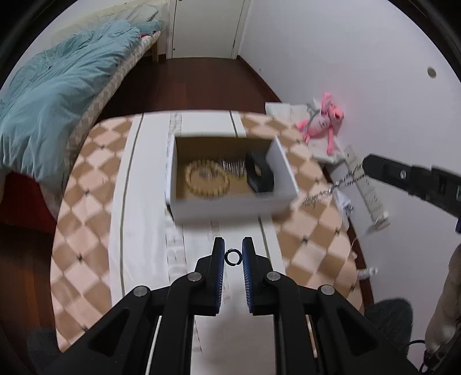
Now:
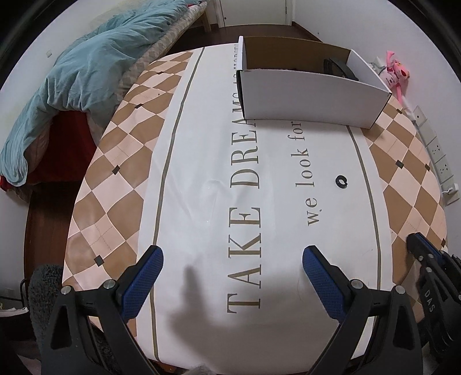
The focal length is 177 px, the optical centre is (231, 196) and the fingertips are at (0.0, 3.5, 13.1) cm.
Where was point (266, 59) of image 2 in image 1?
[196, 151]
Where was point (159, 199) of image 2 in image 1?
[122, 290]
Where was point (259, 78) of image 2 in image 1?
[185, 208]
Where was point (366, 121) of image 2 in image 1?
[275, 211]
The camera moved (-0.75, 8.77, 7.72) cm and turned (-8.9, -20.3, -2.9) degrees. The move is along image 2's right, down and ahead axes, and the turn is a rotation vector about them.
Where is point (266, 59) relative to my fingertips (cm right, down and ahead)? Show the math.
In image 1: (196, 151)
Lens distortion: too large to triangulate
Depth ≈ 20.8 cm
Right of the camera ≈ 5.3 cm
Down from the camera ≈ -21.0 cm
From the fingertips = (right, down, depth) - fingertips = (5.3, -21.0, 20.8) - (0.0, 3.5, 13.1) = (5.3, -24.5, 7.7) cm
Between the fingers? no
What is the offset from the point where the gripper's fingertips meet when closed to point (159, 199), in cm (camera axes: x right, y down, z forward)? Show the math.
In image 1: (122, 290)
Lens distortion: too large to triangulate
Depth ≈ 17.3 cm
Right of the camera ≈ -7.6 cm
Down from the camera ≈ 0.3 cm
From the fingertips = (right, down, depth) - fingertips = (-7.6, 0.3, 17.3) - (0.0, 3.5, 13.1) = (-7.6, -3.2, 4.2) cm
Between the fingers? no
